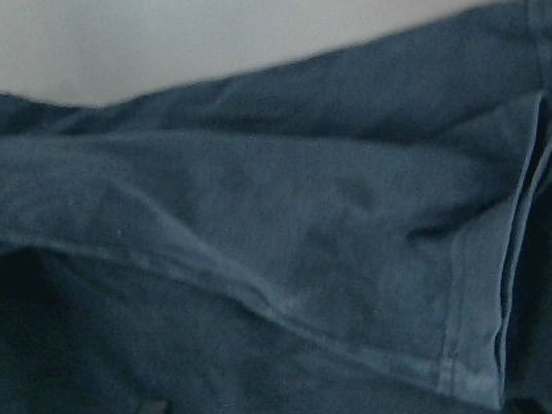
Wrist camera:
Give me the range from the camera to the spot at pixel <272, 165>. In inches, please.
Roughly 11.8 inches.
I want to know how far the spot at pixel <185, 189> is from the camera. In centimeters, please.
I'd say 31.2 centimeters.
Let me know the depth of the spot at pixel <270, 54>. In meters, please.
I'd say 0.337 meters.
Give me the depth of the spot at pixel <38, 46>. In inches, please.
Depth: 15.8 inches.
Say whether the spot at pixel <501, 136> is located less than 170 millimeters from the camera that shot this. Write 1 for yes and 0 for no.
0
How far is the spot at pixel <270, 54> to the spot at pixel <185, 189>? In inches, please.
Close to 3.6 inches.
